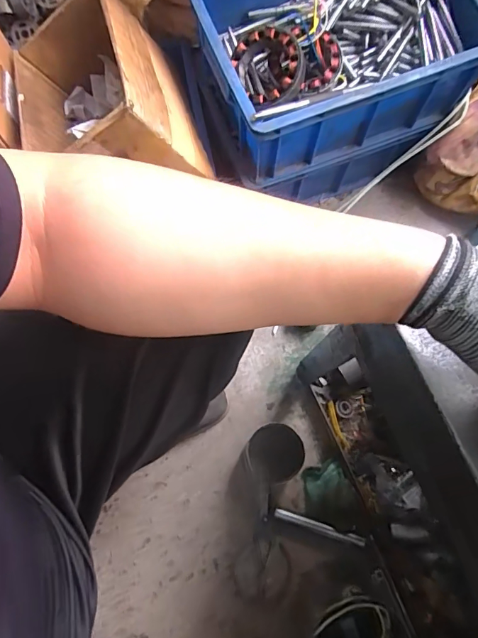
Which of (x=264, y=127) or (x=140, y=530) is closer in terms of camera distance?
(x=264, y=127)

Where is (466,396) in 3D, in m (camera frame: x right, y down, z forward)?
(0.177, 0.060, 0.347)

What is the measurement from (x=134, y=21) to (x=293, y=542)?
34.98 inches

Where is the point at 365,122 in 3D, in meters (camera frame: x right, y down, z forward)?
(0.201, -0.312, 0.696)

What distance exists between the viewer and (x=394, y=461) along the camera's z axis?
2.225 feet

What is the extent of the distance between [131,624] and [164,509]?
0.570 feet

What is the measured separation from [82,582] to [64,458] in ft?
0.362

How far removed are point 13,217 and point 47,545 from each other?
265 millimetres

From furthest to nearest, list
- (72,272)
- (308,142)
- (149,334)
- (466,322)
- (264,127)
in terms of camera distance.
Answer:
(308,142)
(264,127)
(149,334)
(72,272)
(466,322)

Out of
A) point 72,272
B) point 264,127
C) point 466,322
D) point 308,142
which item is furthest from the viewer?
point 308,142

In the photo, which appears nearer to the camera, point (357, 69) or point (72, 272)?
point (72, 272)

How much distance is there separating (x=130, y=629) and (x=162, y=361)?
589 mm

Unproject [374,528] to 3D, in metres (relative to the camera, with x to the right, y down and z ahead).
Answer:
(0.218, 0.337, 0.717)

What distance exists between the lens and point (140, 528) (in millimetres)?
735

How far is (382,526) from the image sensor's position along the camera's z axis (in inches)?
28.12

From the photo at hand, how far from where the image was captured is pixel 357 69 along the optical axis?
738 mm

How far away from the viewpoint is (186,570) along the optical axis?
720mm

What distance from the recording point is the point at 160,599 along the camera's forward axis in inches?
27.88

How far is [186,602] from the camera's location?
0.710 metres

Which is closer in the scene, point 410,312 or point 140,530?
point 410,312

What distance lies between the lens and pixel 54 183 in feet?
0.816

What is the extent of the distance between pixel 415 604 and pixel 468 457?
489 mm

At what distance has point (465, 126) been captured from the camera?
745mm
